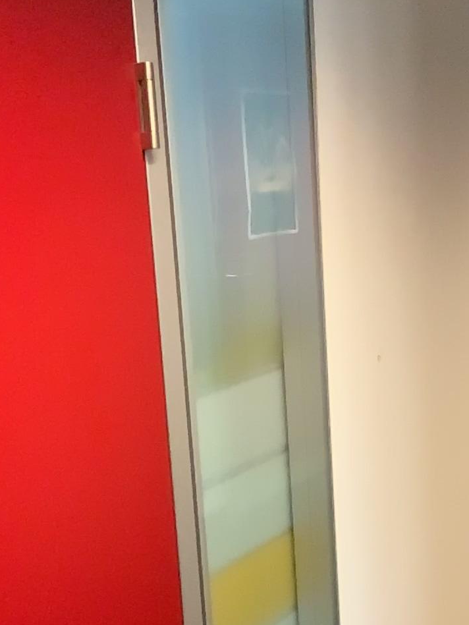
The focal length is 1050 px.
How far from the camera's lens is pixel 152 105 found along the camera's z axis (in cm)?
158

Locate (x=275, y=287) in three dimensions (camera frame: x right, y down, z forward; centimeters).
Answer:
(8, -5, 207)

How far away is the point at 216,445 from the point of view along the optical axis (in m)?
1.95

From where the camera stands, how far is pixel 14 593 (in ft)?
4.51

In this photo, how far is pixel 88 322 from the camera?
1.50 metres

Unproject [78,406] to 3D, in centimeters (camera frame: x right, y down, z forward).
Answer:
(-22, 13, 148)

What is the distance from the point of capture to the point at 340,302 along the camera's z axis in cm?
214

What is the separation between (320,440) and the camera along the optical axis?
7.02 ft

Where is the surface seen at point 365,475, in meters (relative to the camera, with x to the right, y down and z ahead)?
(0.28, 0.35, 2.22)

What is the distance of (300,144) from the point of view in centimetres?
203

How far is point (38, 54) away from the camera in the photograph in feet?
4.61

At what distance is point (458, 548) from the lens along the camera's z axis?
107 inches
